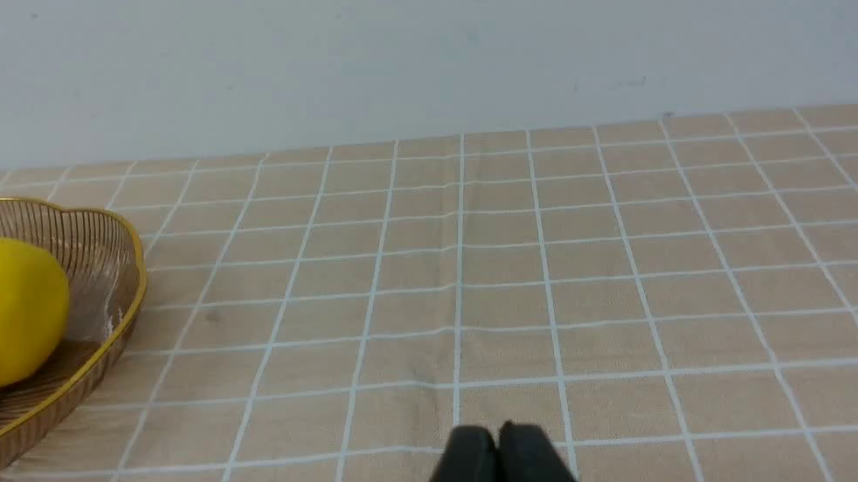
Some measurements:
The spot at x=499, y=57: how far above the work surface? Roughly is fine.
It's 6 cm up.

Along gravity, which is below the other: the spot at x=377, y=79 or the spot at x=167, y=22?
The spot at x=377, y=79 is lower.

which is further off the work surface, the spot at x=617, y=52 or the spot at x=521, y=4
The spot at x=521, y=4 is higher.

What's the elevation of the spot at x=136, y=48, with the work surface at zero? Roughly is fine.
Its height is 9 cm.

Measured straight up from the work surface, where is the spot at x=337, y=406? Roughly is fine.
It's 0 cm up.

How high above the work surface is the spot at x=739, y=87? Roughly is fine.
It's 2 cm up.

